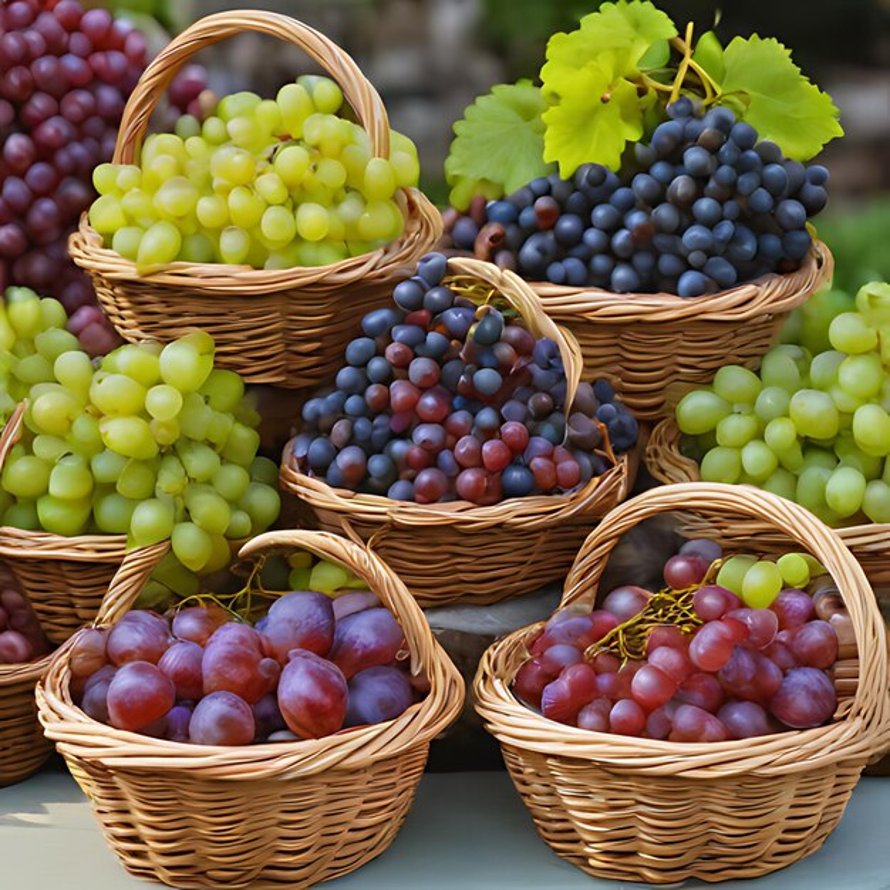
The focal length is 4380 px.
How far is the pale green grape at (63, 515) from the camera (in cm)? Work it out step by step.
Opposite edges: (36, 514), (90, 514)
Physical size ≈ 2.9 cm
Size in the image = 90 - 36 = 54 px
Distance from the camera = focal length * physical size / size in the image = 4380 * 2.9 / 54 = 235.2 cm
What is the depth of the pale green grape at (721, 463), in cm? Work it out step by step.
Opposite edges: (700, 467), (742, 467)
Physical size ≈ 2.3 cm
Size in the image = 742 - 700 = 42 px
Distance from the camera = focal length * physical size / size in the image = 4380 * 2.3 / 42 = 239.9 cm
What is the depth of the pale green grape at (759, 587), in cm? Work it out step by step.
Opposite edges: (763, 560), (763, 608)
Physical size ≈ 2.5 cm
Size in the image = 608 - 560 = 48 px
Distance from the camera = focal length * physical size / size in the image = 4380 * 2.5 / 48 = 228.1 cm
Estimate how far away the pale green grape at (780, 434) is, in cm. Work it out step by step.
Opposite edges: (780, 417), (780, 456)
Physical size ≈ 2.1 cm
Size in the image = 456 - 417 = 39 px
Distance from the camera = focal length * physical size / size in the image = 4380 * 2.1 / 39 = 235.8 cm
